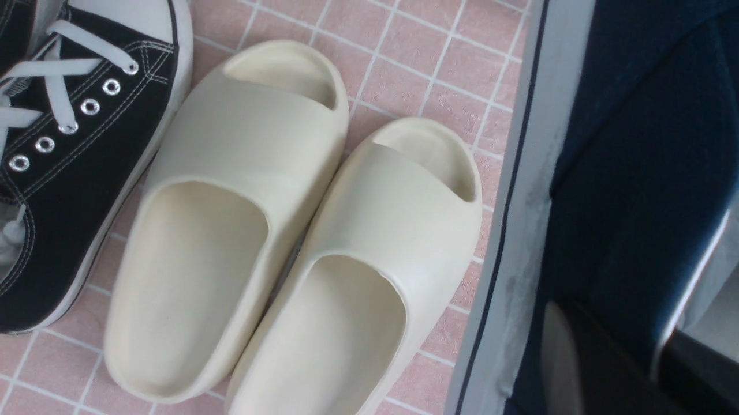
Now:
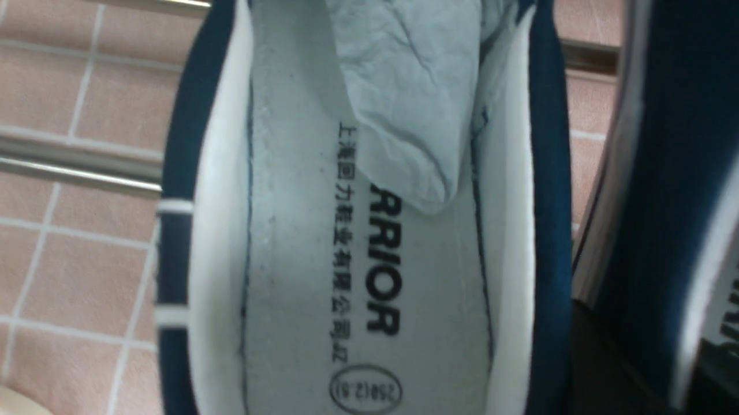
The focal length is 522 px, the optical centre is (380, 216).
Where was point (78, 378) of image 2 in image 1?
[347, 65]
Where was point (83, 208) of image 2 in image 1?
out of view
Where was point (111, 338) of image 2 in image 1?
[367, 48]
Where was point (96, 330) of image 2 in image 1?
[359, 43]
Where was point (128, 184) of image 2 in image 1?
out of view
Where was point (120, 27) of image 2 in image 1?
out of view
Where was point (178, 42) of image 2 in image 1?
out of view
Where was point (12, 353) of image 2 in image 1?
[312, 44]
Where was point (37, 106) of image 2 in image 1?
out of view
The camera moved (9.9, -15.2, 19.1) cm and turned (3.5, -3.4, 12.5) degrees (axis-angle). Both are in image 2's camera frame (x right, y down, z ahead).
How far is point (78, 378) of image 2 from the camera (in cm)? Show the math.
Match in image 1: (347, 65)
Lens distortion: small
With the camera's turn undone = (347, 65) rotated by (-3.5, 3.4, -12.5) degrees = (350, 106)
Disparity in x = 350 - 78 = 272 px
Pixels from centre = 350 - 380 = -30 px
Depth = (focal length * move right - pixels from centre * move ahead) / disparity = (522 * 9.9 - (-30) * 19.1) / 272 = (5167.8 - (-573)) / 272 = 5740.8 / 272 = 21.1 cm
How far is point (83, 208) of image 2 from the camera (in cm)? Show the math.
Match in image 1: out of view, so can't triangulate
Estimated depth: about 22.6 cm
